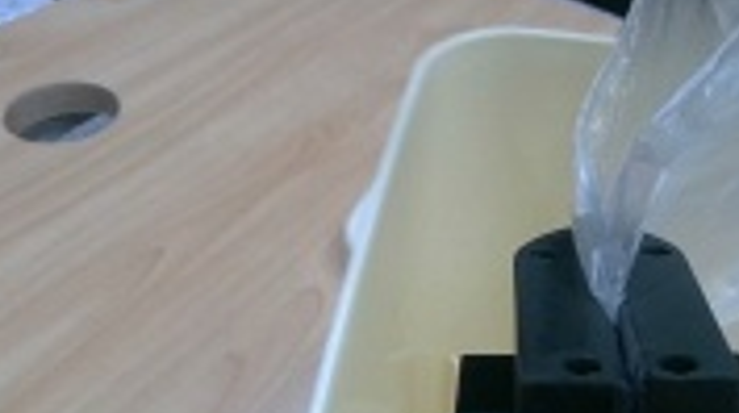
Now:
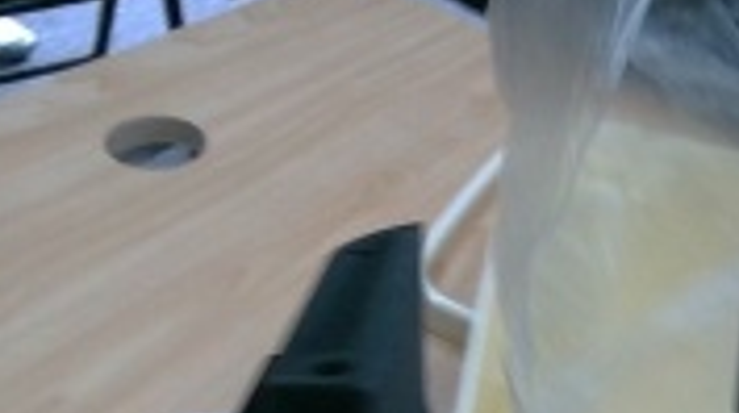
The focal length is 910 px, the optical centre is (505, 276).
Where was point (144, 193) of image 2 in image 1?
[46, 171]
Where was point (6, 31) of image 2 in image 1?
out of view
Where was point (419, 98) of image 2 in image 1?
[363, 38]
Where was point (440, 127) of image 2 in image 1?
[386, 68]
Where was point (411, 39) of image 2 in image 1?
out of view
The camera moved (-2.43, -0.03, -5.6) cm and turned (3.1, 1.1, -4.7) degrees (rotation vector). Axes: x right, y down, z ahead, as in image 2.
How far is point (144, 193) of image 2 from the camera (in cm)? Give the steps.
Same point in image 1: (46, 171)
Lens distortion: small
Without the rotation = (46, 171) rotated by (-3.1, -1.1, 4.7) degrees = (35, 182)
Shift in x = 35 - 144 = -109 px
Pixels from centre = 35 - 505 = -470 px
Depth = (focal length * move right - pixels from centre * move ahead) / shift = (910 * (-2.43) - (-470) * (-5.6)) / (-109) = (-2211.3 - 2632) / (-109) = -4843.3 / (-109) = 44.4 cm
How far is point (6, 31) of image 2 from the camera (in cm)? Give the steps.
Same point in image 1: out of view, so can't triangulate
Depth by eye ≈ 155.0 cm
